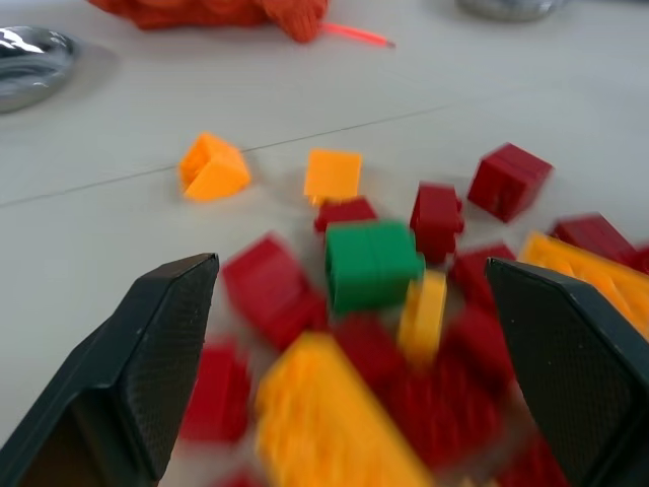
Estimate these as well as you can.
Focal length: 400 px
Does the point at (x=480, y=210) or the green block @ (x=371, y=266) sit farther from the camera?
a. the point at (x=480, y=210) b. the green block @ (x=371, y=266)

a. the point at (x=480, y=210)

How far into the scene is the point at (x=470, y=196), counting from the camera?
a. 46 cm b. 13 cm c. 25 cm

c. 25 cm

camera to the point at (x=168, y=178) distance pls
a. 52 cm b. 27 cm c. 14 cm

b. 27 cm

